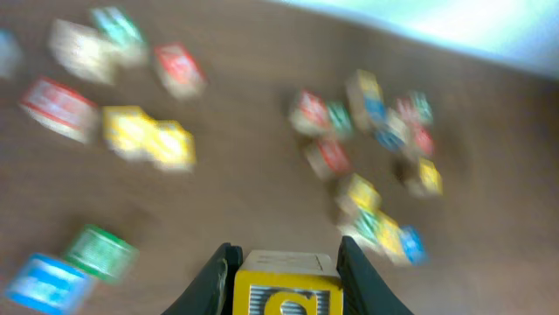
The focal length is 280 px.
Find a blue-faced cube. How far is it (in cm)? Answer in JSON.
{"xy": [51, 287], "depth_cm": 19.8}
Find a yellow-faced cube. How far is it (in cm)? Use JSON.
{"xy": [286, 281], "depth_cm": 7.7}
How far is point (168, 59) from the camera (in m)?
0.290
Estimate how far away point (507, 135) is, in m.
0.568
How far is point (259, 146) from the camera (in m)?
0.334
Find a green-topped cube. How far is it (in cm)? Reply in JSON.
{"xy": [100, 253], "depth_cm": 21.5}
